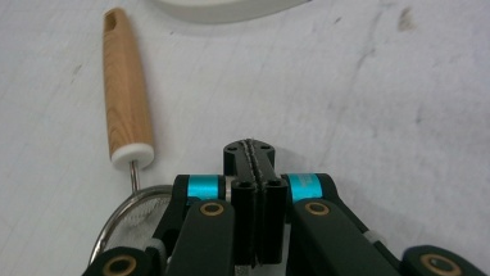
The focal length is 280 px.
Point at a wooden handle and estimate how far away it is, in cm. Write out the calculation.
Pixel: (128, 114)
Edges: (104, 83), (143, 79)
Span in the image = √((143 - 104)² + (83 - 79)²) = 39 px
Real span ≈ 2.1 cm
Distance from the camera = focal length · real span / span in the image = 280 · 2.1 / 39 = 15.1 cm
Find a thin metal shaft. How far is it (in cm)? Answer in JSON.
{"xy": [134, 170], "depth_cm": 13.1}
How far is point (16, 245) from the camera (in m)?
0.163
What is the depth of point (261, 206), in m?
0.078
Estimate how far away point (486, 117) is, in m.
0.081
